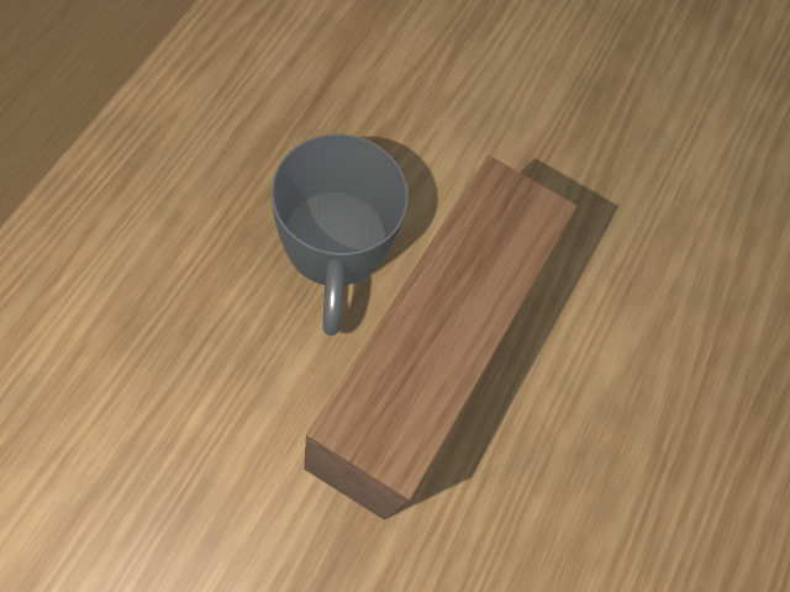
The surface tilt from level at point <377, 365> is 0°.
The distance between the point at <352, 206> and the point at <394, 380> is 17.9 centimeters.
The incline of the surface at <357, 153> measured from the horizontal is 87°.
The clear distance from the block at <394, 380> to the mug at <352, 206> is 2.4 centimeters.
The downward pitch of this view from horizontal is 68°.
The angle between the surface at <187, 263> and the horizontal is 0°.
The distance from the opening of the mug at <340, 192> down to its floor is 6.0 centimeters.
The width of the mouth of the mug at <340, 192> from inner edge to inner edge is 7.7 centimeters.
